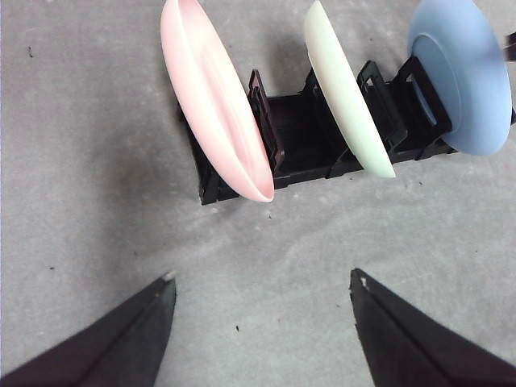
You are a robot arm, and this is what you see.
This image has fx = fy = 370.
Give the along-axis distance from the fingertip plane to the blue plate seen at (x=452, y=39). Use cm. 30.3
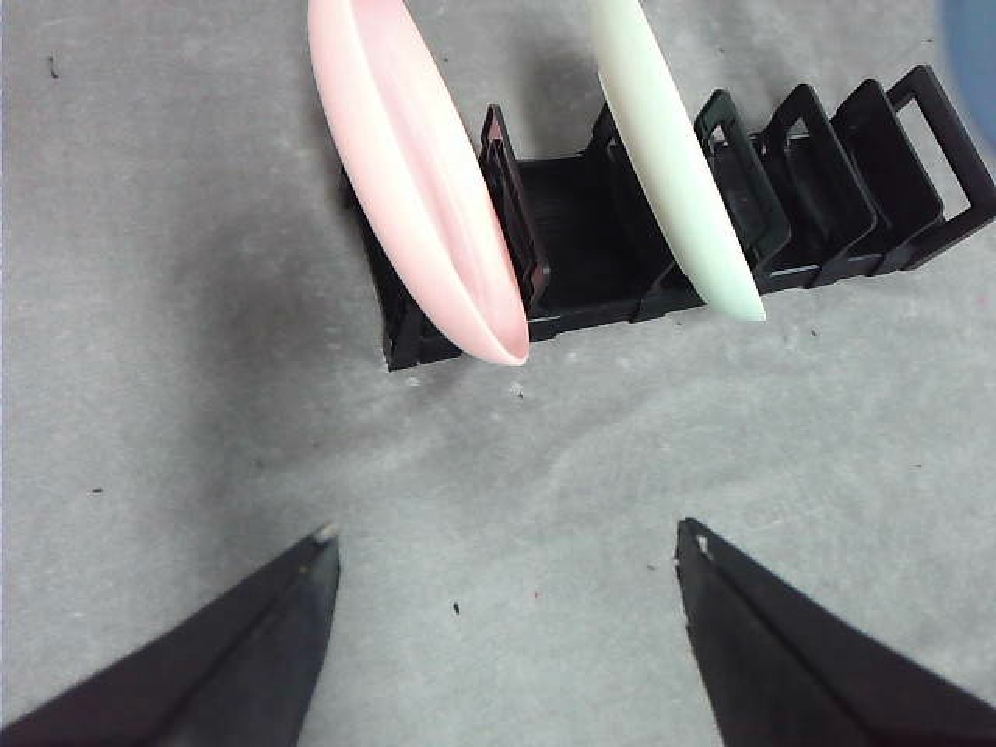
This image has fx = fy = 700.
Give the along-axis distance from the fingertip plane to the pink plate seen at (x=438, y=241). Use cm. 15.6
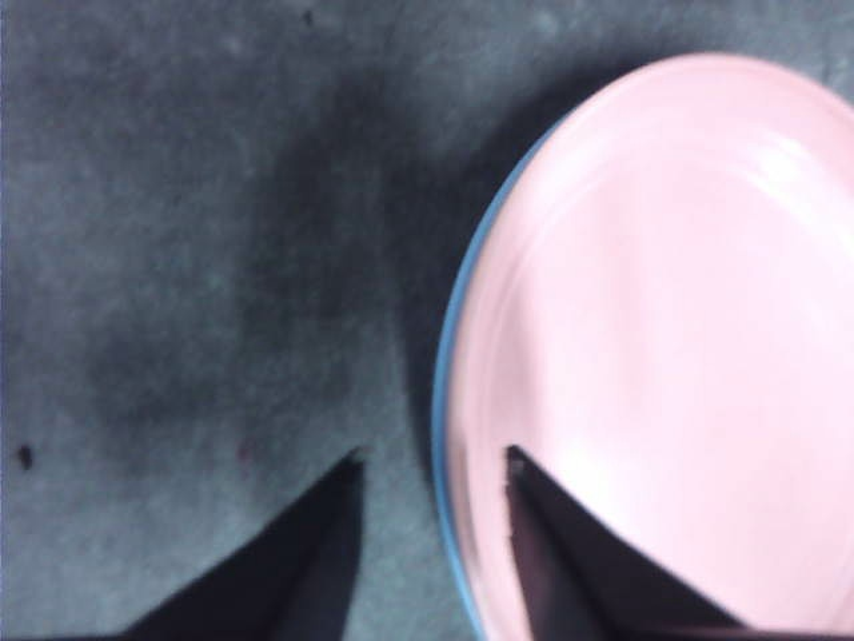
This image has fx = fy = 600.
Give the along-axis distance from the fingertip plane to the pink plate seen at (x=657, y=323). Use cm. 6.8
